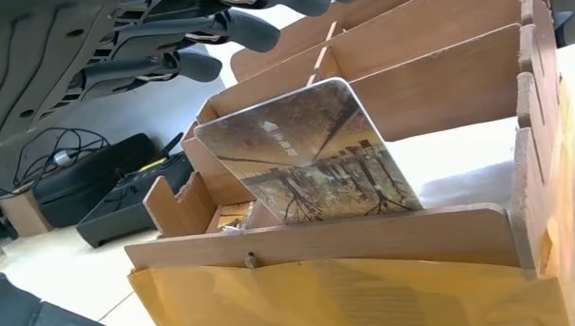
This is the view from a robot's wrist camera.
The nearer to the camera, of the spot at (471, 258) and the spot at (160, 316), is the spot at (471, 258).
Measured from the camera, the spot at (322, 94) is 9.1 cm away.
Between the spot at (322, 94) and the spot at (547, 288), the distance is 7.2 cm.
The spot at (471, 258) and the spot at (160, 316) are 16.0 cm apart.
The image puts the spot at (547, 288) at a depth of 9.9 cm.
